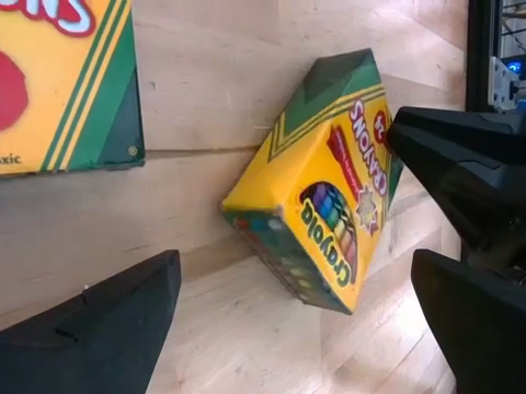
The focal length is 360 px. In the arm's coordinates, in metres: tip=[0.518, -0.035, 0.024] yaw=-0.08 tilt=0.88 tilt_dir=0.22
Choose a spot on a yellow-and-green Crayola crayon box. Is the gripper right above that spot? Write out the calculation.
Yellow-and-green Crayola crayon box: pixel (306, 203)
Going straight down, the gripper lands at: (219, 243)
Error right in the image ≈ 0.013 m
Error up in the image ≈ 0.017 m
Image right, in the arm's axes = (cos(yaw), sin(yaw)) = (cos(-0.08), sin(-0.08)) = (0.997, -0.080)
Image up, in the arm's axes = (-sin(yaw), cos(yaw)) = (0.080, 0.997)
Move = error right * image right + error up * image up = 0.013 * (0.997, -0.080) + 0.017 * (0.080, 0.997) = (0.014, 0.016) m
Goal = tip + move = (0.518, -0.035) + (0.014, 0.016) = (0.532, -0.019) m
Distance to move = sqrt(0.014^2 + 0.016^2) = 0.021 m
Lined up (within 0.02 m)? 0.021 >= 0.02, so no
